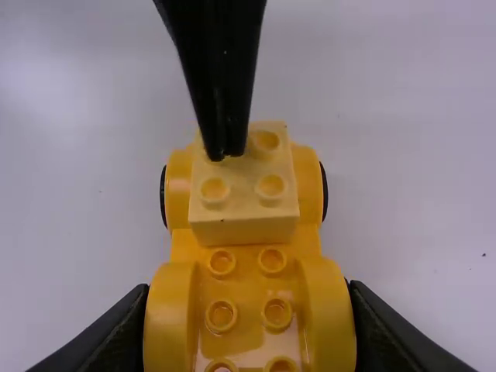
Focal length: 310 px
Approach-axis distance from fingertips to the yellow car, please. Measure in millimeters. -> Approximately 7 millimetres.
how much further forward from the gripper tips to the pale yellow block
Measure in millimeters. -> Approximately 12 millimetres.
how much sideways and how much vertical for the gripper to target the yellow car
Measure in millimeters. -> 1 millimetre left, 16 millimetres up.
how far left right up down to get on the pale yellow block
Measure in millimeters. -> 2 millimetres left, 38 millimetres up.
